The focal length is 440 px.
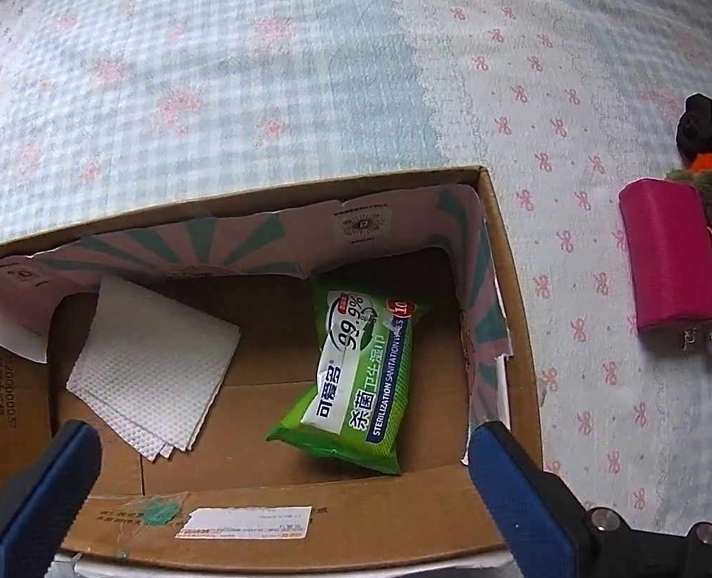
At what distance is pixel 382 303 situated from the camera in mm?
241

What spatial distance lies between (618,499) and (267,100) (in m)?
0.387

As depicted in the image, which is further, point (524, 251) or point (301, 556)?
point (524, 251)

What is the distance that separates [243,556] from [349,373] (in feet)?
0.346

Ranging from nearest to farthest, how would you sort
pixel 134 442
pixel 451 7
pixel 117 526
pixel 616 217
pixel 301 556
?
pixel 301 556 < pixel 117 526 < pixel 134 442 < pixel 616 217 < pixel 451 7

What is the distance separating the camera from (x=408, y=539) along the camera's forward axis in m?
0.164

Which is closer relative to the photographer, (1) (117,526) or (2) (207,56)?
(1) (117,526)

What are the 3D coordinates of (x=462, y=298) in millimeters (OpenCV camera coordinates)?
(62, 5, 248)

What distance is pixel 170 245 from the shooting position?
0.726 ft

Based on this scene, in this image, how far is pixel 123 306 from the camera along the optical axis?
0.822 ft

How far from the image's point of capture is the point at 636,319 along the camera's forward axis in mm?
260

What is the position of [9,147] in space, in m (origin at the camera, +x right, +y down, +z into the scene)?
(-0.351, -0.154, 0.327)

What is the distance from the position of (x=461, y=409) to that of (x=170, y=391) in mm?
184

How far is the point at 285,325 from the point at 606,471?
0.240 meters

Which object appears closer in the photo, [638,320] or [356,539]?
[356,539]

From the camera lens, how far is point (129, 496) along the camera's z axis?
0.234m

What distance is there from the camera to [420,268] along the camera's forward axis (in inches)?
10.58

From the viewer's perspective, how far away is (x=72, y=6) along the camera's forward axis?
0.369m

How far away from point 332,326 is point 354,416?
49 millimetres

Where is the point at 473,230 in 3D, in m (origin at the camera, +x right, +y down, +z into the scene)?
(0.058, -0.029, 0.207)

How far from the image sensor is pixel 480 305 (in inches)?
8.44

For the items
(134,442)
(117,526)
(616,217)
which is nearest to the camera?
(117,526)

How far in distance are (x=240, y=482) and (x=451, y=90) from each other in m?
0.316
